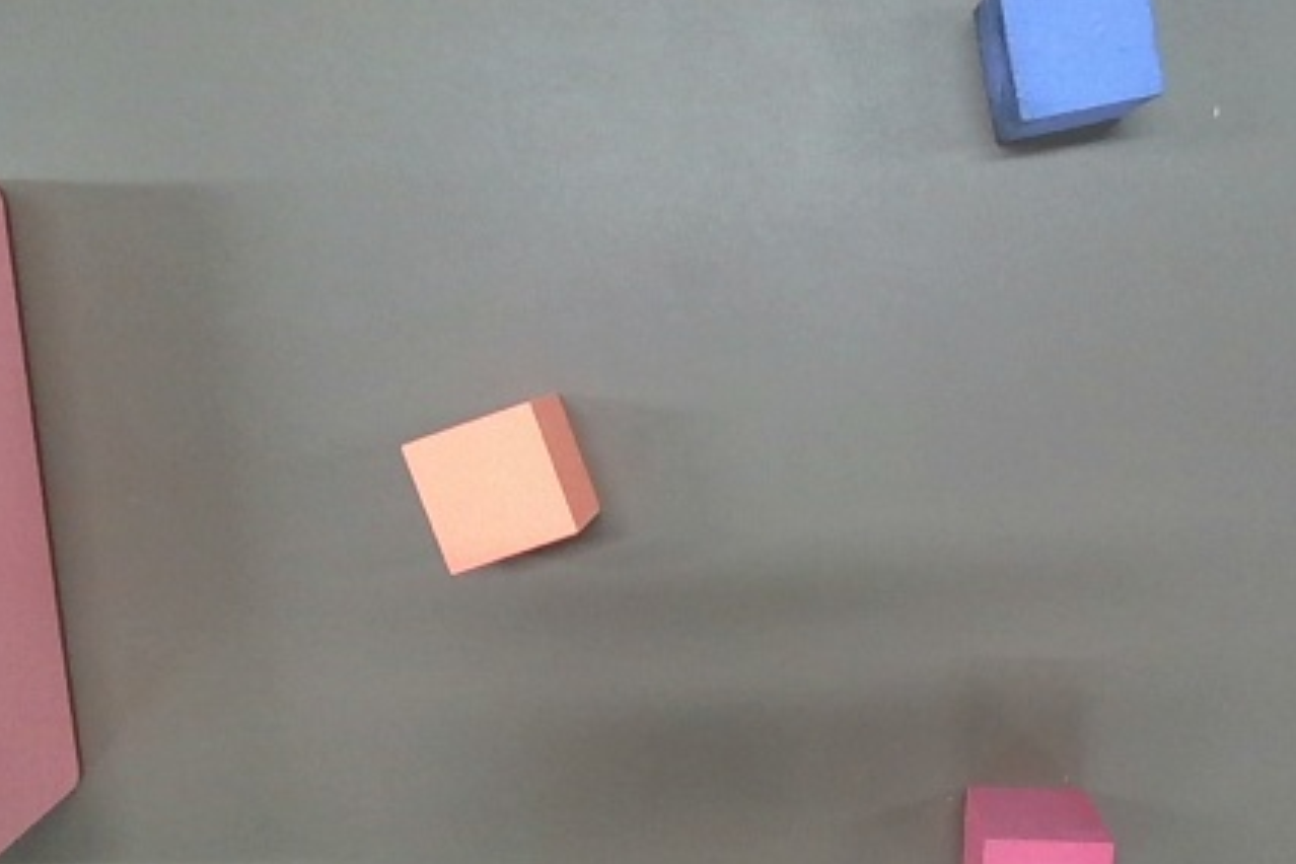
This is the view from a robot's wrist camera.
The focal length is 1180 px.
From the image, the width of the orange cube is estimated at 7 cm.
